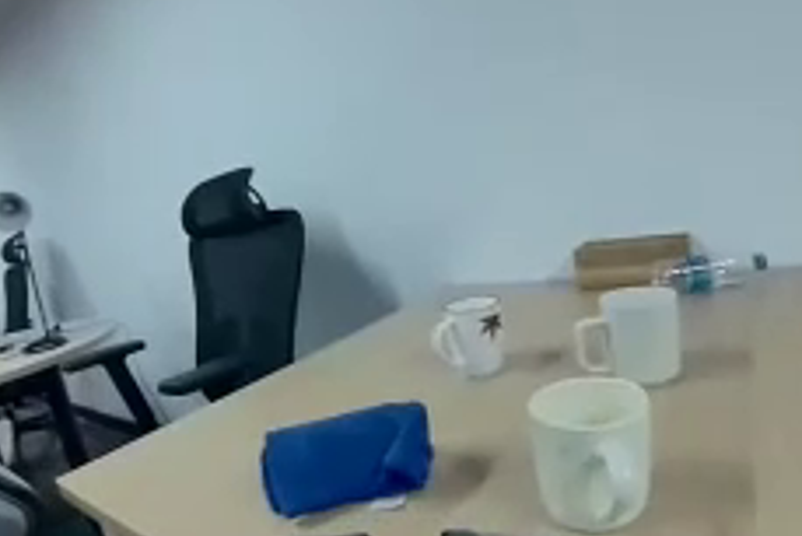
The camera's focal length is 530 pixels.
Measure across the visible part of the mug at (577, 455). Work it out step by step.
Physical size ≈ 8.0 cm
Edge pixels: (534, 455), (649, 455)
Size in the image = 649 - 534 = 115 px
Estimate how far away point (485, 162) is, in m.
1.221
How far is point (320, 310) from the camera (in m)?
1.605
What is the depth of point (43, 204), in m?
2.508
